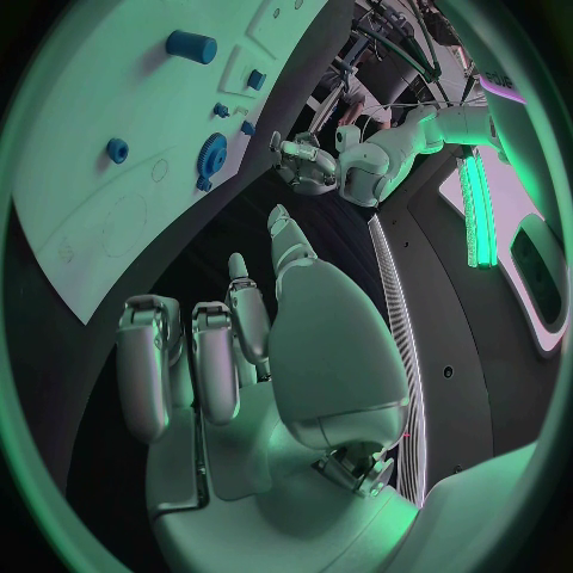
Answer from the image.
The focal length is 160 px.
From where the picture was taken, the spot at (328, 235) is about 1.45 m away.
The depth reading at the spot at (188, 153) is 0.16 m.
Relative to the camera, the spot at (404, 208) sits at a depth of 1.98 m.
